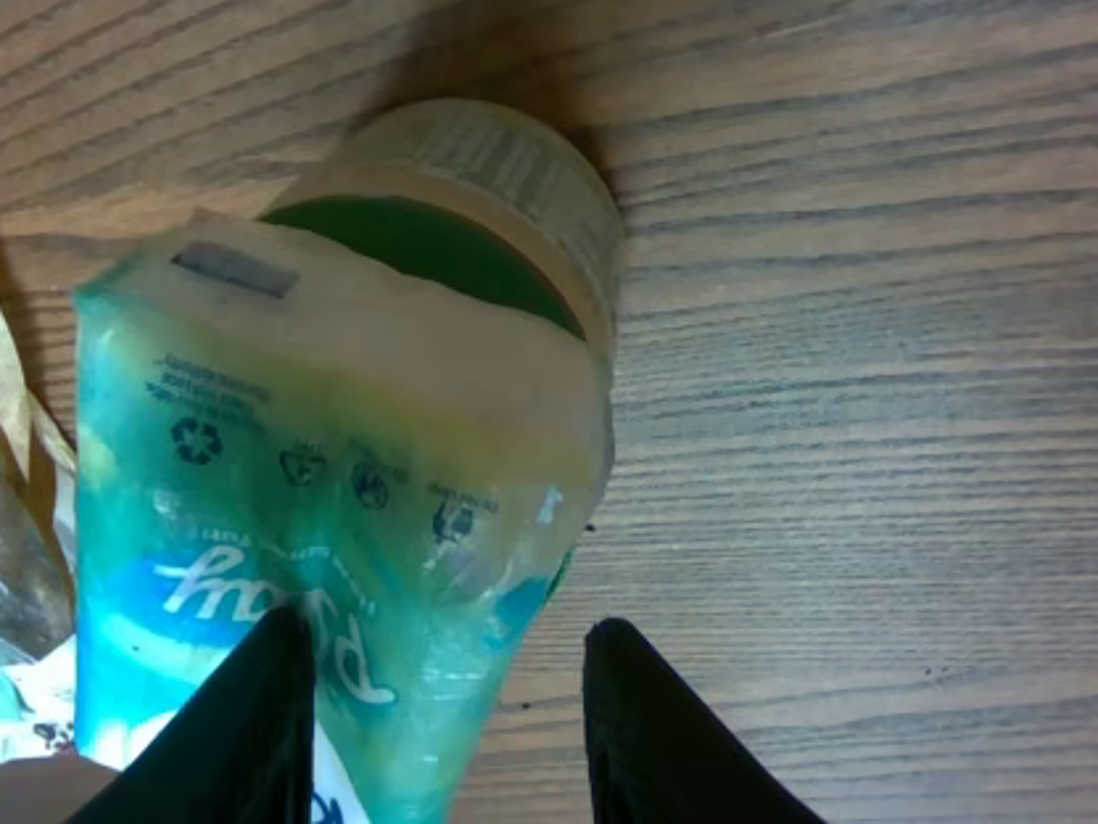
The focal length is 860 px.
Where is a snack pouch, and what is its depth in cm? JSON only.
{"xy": [349, 418], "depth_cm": 7.8}
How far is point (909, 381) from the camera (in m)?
0.178
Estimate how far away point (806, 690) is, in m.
0.227
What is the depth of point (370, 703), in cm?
8.6
